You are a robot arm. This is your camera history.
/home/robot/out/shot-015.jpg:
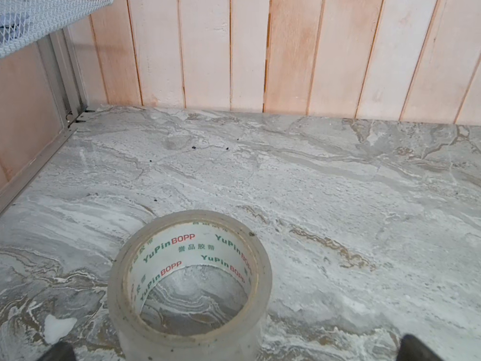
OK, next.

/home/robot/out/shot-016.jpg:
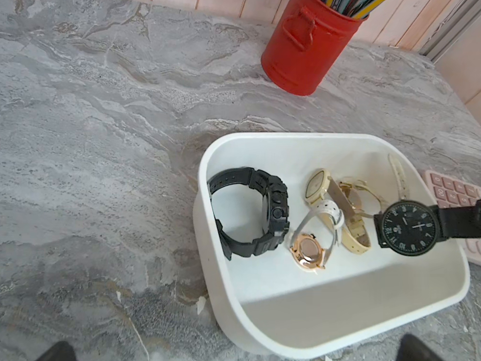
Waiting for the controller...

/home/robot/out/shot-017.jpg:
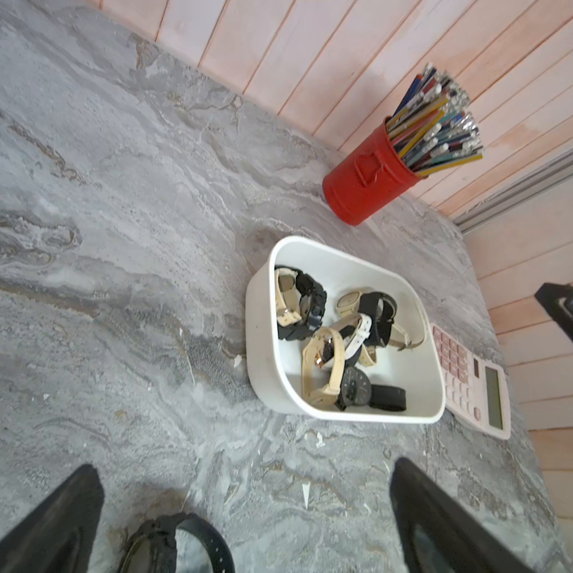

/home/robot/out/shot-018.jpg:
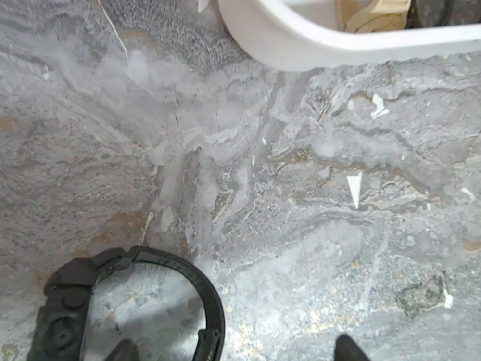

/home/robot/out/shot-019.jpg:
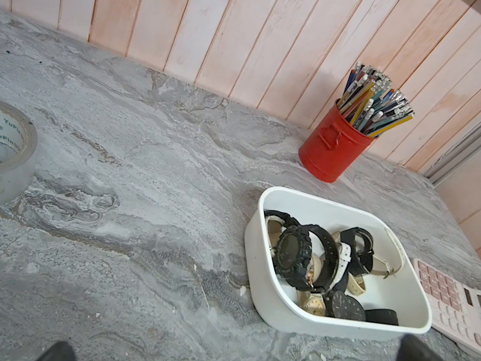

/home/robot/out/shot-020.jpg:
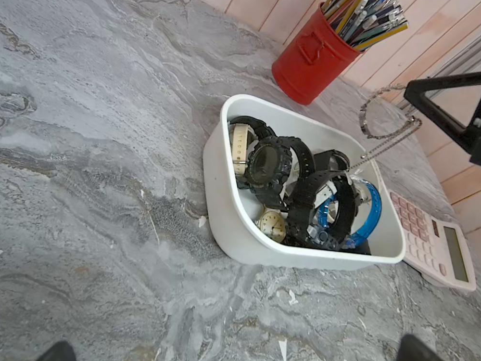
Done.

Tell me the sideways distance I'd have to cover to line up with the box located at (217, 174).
left 0.7 inches

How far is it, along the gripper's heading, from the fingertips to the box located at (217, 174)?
7.9 inches

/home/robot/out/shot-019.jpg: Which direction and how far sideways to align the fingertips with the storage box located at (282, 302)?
right 1.8 inches

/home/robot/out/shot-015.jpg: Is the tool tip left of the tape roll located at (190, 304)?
no

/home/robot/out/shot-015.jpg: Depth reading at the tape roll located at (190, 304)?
8.9 inches

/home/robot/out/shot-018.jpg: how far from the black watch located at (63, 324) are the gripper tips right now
2.4 inches

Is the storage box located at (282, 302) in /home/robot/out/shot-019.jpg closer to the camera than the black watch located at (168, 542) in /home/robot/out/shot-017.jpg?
no

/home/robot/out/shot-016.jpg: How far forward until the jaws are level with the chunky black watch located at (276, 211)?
6.2 inches

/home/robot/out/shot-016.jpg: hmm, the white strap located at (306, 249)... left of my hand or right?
right

